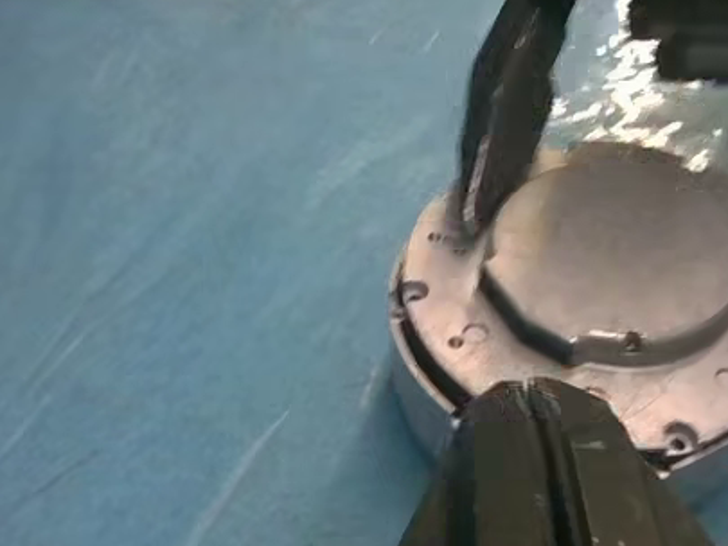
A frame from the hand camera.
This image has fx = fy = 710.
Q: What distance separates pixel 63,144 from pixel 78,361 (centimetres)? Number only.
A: 11.1
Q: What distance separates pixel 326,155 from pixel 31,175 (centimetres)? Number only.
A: 10.2
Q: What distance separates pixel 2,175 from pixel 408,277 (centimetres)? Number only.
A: 17.7
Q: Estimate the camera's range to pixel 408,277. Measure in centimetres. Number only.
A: 15.8
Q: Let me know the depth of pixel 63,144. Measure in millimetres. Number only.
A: 278
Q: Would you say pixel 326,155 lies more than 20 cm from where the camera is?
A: Yes.
